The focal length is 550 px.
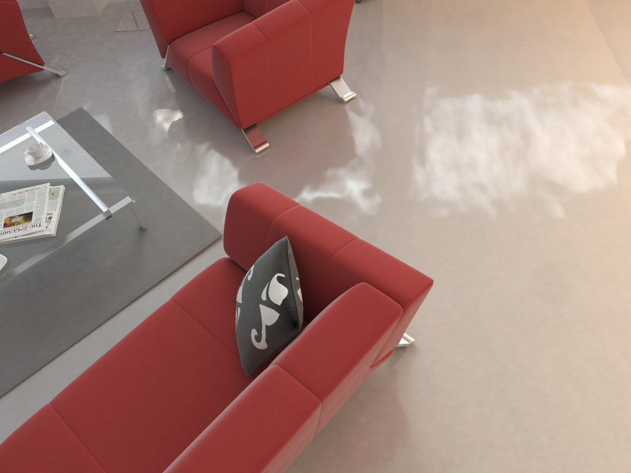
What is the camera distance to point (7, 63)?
12.6ft

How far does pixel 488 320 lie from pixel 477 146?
1.19 meters

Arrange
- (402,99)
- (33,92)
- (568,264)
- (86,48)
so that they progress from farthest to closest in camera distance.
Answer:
(86,48) > (33,92) > (402,99) > (568,264)

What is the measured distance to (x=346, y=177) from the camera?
3216 mm

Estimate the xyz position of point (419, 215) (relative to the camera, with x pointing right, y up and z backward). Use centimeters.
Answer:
(57, 11, -299)

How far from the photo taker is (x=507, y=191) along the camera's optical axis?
120 inches

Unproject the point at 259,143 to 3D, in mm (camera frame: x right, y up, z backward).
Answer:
(-353, 584, -3417)

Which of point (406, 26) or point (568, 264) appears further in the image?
point (406, 26)

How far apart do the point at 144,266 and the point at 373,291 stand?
5.07ft

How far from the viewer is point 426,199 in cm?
305

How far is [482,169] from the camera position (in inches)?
124

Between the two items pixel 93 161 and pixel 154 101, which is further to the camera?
pixel 154 101

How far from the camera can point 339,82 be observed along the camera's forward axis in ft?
11.9

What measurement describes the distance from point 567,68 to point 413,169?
1410 mm

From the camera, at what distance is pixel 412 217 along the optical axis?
2986 millimetres

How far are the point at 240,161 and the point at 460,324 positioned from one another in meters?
1.66

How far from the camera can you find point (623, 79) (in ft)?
11.6

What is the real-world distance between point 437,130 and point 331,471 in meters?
2.11

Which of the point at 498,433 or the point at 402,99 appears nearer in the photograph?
the point at 498,433

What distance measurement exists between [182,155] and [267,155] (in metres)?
0.55

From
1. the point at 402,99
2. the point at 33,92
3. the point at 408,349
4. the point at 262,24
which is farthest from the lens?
the point at 33,92

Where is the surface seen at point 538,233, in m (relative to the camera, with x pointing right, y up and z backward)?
(1.16, 0.02, -2.84)

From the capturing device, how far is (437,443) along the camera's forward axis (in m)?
2.24
